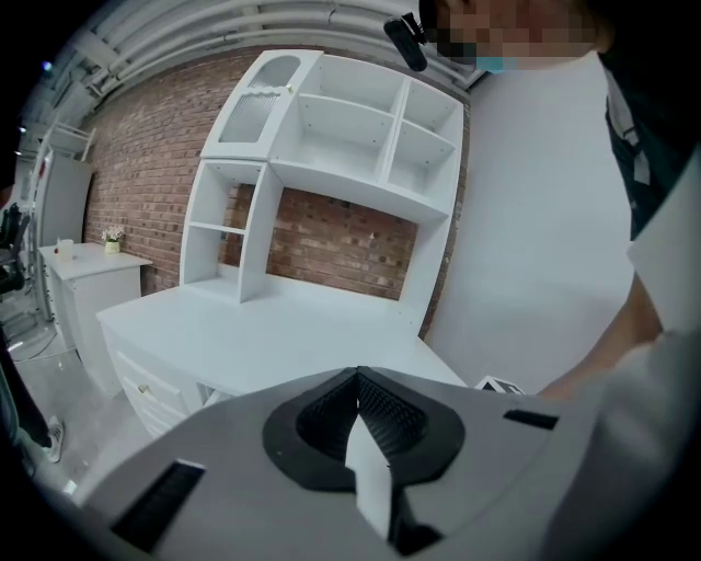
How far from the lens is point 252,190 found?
734mm

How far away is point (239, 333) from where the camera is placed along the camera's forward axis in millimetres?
369

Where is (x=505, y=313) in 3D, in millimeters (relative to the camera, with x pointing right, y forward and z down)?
(653, 549, 138)

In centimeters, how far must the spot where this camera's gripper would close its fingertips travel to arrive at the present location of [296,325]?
44.2

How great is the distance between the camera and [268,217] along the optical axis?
622 mm

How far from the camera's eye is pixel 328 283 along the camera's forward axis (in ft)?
2.886

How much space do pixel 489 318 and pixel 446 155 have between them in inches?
30.51

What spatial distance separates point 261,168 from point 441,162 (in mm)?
775

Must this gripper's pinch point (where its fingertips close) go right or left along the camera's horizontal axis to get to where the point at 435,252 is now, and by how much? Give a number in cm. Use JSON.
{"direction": "right", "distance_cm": 33.5}

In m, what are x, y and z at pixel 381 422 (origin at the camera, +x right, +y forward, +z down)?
(0.017, 0.076, 0.080)

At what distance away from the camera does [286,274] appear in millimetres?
840

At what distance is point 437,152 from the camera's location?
0.597 m

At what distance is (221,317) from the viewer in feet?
1.337

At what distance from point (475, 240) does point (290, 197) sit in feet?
3.348

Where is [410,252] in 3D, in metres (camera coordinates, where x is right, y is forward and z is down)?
(0.334, 0.913, -0.167)

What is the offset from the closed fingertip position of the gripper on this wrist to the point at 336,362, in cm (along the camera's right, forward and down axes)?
(-4.5, 27.2, 14.5)

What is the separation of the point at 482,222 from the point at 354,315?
2.766 feet

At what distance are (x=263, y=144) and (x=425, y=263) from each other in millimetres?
785

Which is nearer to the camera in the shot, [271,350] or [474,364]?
[271,350]

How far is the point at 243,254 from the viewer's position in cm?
50.3

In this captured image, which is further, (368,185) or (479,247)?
(479,247)

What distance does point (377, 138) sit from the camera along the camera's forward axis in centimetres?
62.4

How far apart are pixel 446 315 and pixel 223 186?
1349 millimetres

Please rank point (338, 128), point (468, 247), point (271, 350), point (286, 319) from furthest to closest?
point (468, 247)
point (338, 128)
point (286, 319)
point (271, 350)

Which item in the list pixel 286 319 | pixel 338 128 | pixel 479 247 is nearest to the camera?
pixel 286 319

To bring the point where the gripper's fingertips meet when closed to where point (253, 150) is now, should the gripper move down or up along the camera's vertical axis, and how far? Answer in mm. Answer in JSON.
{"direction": "up", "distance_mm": 500}

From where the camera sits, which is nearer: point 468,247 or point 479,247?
point 479,247
